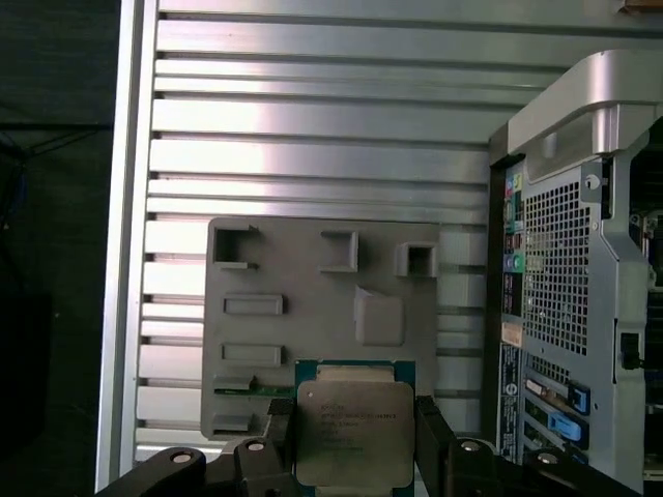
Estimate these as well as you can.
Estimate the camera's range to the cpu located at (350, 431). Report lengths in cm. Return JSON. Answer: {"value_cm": 14.9}
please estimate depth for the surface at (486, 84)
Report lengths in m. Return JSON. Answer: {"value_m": 0.400}
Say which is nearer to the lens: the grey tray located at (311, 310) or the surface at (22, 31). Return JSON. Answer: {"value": "grey tray located at (311, 310)"}
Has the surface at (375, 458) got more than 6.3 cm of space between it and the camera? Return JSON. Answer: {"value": true}
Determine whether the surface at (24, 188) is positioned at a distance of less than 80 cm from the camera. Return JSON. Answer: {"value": false}
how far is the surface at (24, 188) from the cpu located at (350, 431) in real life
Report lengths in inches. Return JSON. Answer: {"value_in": 57.6}
